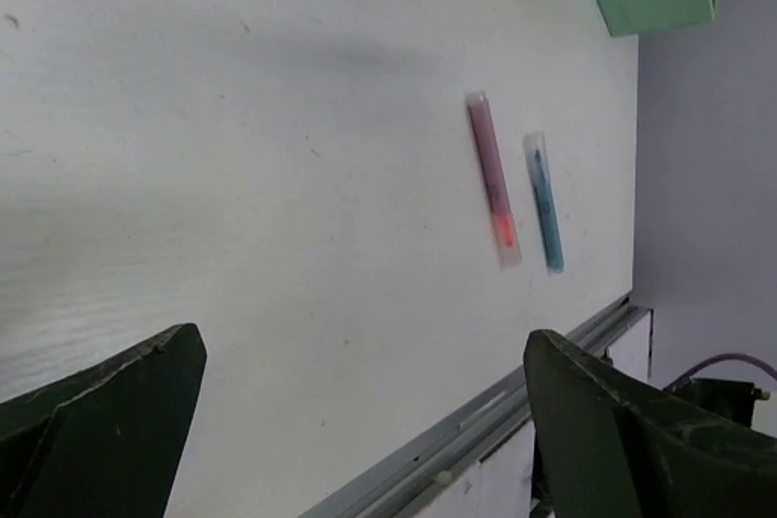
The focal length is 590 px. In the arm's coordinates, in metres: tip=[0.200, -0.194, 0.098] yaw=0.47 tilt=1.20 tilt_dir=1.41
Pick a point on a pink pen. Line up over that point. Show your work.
Pink pen: at (476, 101)
Where the gripper would land: (163, 318)
Error right in the picture ~ 0.207 m
Error up in the picture ~ 0.111 m
Picture right, in the arm's axes = (cos(yaw), sin(yaw)) = (cos(0.47), sin(0.47)) = (0.892, 0.453)
Picture up, in the arm's axes = (-sin(yaw), cos(yaw)) = (-0.453, 0.892)
Move = error right * picture right + error up * picture up = 0.207 * (0.892, 0.453) + 0.111 * (-0.453, 0.892) = (0.134, 0.193) m
Target = tip + move = (0.200, -0.194) + (0.134, 0.193) = (0.334, -0.001) m
Distance to move = sqrt(0.134**2 + 0.193**2) = 0.235 m
Lined up before the move (within 0.02 m)? 0.235 >= 0.02, so no
